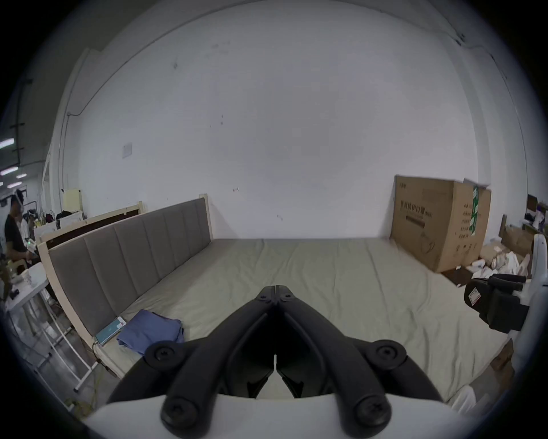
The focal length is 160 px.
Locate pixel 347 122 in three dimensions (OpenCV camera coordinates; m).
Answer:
(0.536, -0.715, 0.973)

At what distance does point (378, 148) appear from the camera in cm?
98.7

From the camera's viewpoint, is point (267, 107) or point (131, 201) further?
point (131, 201)

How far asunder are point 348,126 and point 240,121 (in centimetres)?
80.5

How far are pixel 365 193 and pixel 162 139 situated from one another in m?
1.81

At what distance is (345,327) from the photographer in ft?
1.36

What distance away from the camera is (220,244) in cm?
118.0

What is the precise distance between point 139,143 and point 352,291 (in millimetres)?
2122

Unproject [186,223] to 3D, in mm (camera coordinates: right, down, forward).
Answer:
(-569, 22, 957)

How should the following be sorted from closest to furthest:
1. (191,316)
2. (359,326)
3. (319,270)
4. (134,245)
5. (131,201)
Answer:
(359,326), (191,316), (134,245), (319,270), (131,201)

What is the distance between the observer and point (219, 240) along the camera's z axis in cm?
126.4

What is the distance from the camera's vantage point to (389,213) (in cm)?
109.7

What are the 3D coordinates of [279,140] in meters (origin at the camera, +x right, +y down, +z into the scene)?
(0.041, -0.574, 1.080)

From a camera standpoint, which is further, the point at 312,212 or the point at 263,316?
the point at 312,212

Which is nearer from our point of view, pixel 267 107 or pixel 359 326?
pixel 359 326

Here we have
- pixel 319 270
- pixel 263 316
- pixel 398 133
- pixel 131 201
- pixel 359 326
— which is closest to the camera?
pixel 263 316

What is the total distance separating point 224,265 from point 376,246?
3.240 feet

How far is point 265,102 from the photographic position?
1007mm

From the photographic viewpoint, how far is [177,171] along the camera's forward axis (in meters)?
1.22

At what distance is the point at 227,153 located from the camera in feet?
3.75

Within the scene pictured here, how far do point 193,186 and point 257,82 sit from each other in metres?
0.99

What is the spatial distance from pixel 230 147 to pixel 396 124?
133.2cm

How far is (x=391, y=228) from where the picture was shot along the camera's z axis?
44.06 inches
